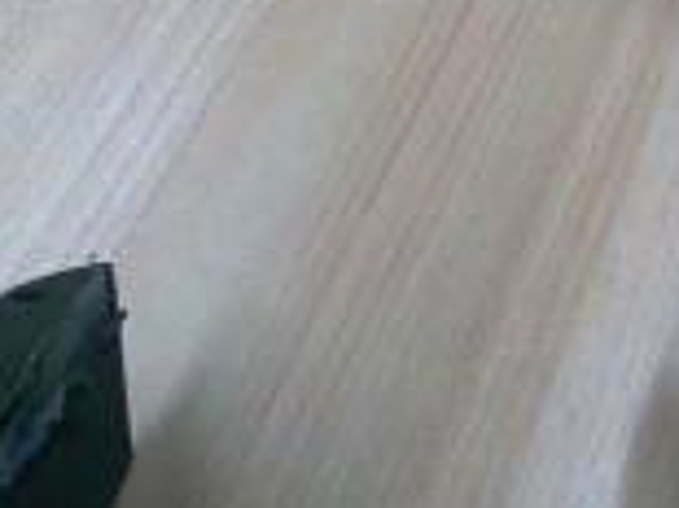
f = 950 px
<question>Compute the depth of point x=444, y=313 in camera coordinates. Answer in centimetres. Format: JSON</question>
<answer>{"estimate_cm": 11.2}</answer>
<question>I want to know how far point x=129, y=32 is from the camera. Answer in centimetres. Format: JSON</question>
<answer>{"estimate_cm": 13.3}</answer>
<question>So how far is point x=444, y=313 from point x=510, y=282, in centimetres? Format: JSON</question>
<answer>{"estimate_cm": 0.9}</answer>
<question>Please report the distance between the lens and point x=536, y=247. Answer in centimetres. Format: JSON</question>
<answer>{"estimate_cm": 11.5}</answer>
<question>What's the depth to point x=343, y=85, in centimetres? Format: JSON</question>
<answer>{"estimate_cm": 12.8}</answer>
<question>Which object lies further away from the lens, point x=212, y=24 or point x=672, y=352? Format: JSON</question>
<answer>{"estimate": "point x=212, y=24"}</answer>
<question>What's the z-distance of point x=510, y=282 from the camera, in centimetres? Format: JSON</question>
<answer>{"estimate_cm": 11.3}</answer>
